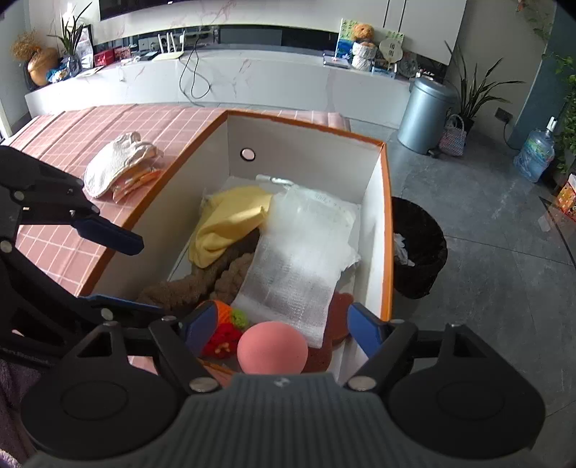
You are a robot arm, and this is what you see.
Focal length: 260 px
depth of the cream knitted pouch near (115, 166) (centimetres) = 34.7
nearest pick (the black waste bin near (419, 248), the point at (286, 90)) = black waste bin near (419, 248)
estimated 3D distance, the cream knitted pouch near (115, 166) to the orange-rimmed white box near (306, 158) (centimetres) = 29.1
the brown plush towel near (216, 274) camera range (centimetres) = 26.7
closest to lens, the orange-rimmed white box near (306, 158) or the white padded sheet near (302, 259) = white padded sheet
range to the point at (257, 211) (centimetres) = 25.0
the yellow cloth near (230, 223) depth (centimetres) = 25.3
